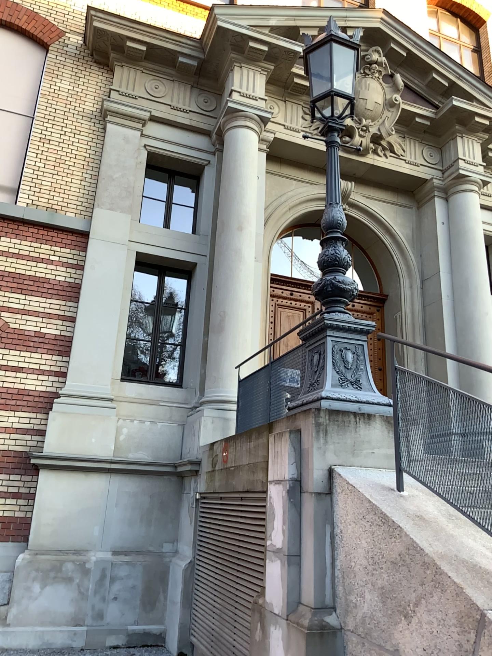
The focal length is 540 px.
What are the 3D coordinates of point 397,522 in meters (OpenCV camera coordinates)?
(0.81, 1.07, 2.89)

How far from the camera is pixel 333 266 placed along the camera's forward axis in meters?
4.50

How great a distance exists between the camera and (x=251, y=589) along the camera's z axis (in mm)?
4426

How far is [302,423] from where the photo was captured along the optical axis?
12.6 ft

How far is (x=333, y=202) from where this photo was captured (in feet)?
15.5

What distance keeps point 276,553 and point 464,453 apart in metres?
1.39

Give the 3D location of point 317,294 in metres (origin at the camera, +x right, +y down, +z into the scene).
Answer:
(0.61, -0.22, 4.55)

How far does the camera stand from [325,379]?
13.4 ft

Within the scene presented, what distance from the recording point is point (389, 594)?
2840 mm

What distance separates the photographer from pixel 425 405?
328 cm

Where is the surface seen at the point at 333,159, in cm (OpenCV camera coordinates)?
(77, -143, 478)

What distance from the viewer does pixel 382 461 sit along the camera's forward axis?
3668 mm

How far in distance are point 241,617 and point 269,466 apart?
1.55 meters

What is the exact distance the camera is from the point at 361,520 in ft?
10.5

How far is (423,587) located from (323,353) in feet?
6.24
